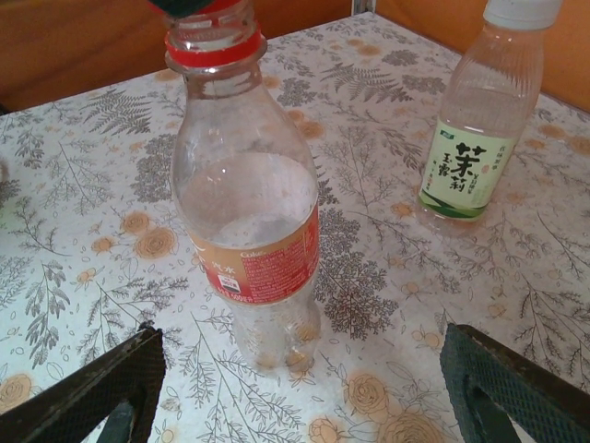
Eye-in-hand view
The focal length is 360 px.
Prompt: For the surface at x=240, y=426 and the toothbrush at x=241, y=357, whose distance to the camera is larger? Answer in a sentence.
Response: There isn't a toothbrush in this view.

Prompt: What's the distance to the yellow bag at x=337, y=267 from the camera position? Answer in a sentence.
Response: This photo doesn't show any yellow bag.

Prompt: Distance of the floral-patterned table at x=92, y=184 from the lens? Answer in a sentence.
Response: The photo places the floral-patterned table at x=92, y=184 at a depth of 42.5 centimeters.

